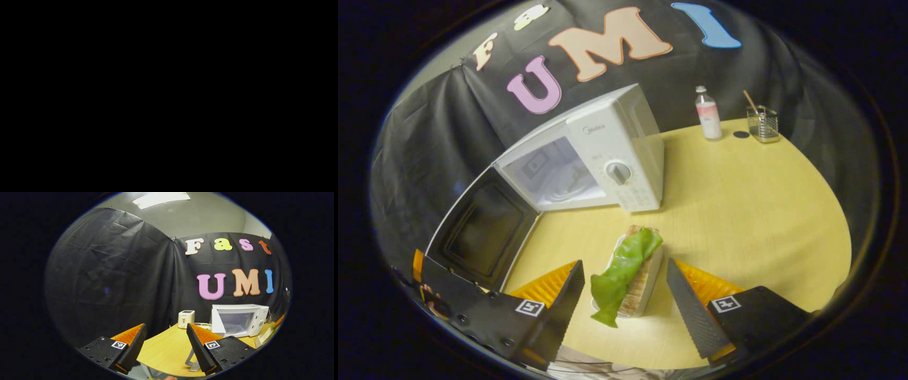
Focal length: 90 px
From this vantage point, how far off is the shallow dish at pixel x=204, y=325?
64.9 cm
From this vantage point, how far off is the white toaster at pixel x=185, y=318?
62.0 cm
From this vantage point, how far off is the surface at x=183, y=225?
102.7 cm
